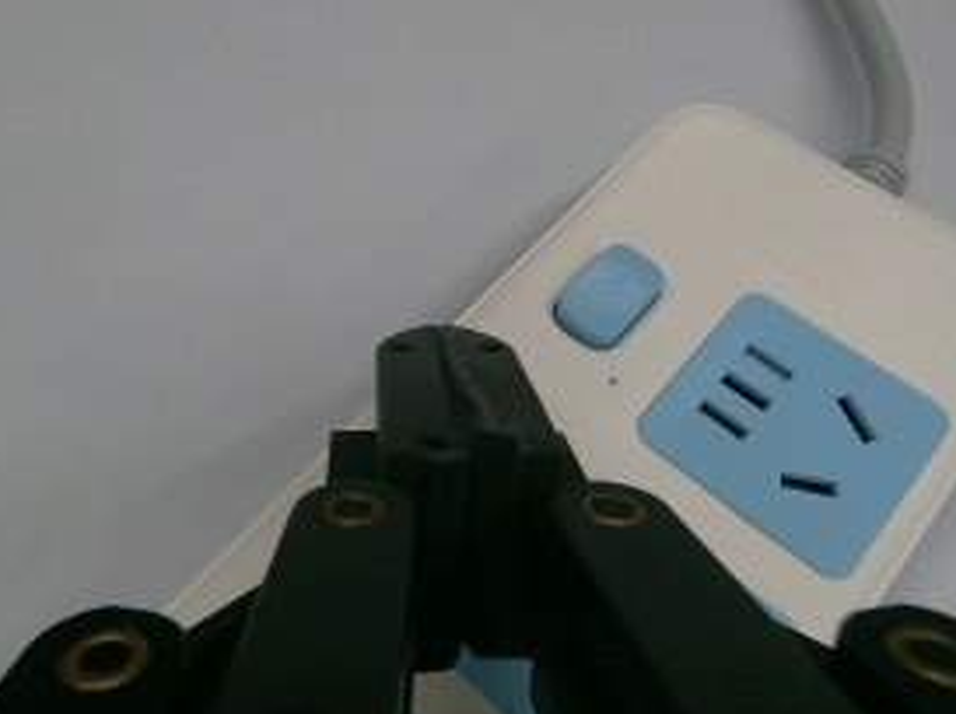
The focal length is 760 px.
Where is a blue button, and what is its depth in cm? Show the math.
Position in the image: (611, 295)
Edges: (583, 271), (632, 320)
Size in pixels = sqrt((632 - 583)^2 + (320 - 271)^2) = 69 px
True size: about 1.1 cm
Distance from the camera = focal length * true size / size in pixels = 760 * 1.1 / 69 = 12.1 cm
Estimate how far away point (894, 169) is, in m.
0.142
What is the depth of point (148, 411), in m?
0.150
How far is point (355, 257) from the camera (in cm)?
16.3
